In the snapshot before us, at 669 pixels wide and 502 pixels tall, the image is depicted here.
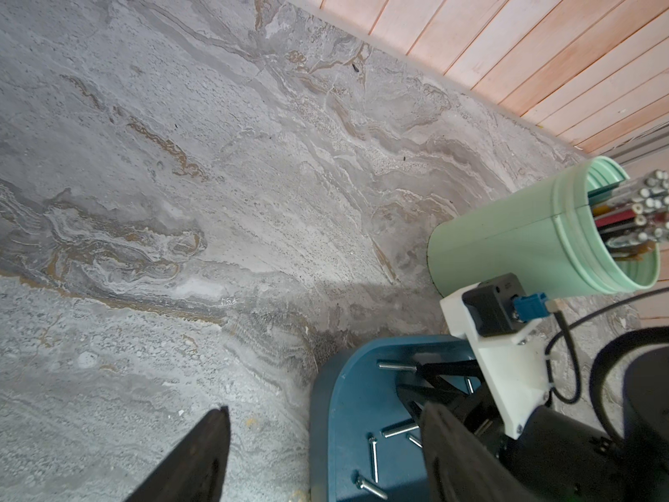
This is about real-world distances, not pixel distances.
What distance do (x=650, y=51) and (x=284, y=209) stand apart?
1.881 ft

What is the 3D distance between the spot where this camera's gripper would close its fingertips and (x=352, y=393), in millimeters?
172

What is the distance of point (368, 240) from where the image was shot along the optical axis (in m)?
0.301

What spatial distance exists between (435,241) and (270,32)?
28.0 cm

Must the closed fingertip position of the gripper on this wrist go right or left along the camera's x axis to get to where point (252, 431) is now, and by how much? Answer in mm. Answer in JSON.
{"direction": "left", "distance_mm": 61}

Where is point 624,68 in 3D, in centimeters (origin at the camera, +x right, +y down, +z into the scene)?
(43.9, -25.9, 44.8)

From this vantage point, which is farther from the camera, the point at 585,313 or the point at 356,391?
the point at 585,313

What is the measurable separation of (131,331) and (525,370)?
0.270 metres

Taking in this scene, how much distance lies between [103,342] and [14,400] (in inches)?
1.98

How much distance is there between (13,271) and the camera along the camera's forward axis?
173 millimetres

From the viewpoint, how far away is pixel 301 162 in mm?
286

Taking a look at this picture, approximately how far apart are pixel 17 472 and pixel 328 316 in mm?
217

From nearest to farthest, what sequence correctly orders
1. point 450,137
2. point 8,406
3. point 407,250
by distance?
point 8,406
point 407,250
point 450,137

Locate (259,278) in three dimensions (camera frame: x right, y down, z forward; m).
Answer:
(-0.065, 0.023, 0.241)

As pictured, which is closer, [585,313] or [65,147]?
[65,147]

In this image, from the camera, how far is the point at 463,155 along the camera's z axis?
0.405 metres

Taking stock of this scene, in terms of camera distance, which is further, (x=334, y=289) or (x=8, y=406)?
(x=334, y=289)

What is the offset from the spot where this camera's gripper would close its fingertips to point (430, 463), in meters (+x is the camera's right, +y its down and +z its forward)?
(0.032, 0.007, -0.010)

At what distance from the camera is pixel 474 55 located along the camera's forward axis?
0.429 meters

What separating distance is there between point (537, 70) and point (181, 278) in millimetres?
570

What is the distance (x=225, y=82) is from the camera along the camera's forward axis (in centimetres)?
26.9

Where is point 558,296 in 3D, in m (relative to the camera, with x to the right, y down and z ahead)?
(0.189, 0.036, 0.242)

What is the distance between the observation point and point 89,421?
6.81 inches

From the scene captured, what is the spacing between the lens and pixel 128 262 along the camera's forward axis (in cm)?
20.2

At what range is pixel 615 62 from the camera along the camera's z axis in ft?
1.440

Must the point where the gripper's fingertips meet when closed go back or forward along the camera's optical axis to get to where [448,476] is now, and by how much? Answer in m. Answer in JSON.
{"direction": "back", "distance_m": 0.021}

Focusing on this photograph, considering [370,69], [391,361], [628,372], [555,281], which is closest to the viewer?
[628,372]
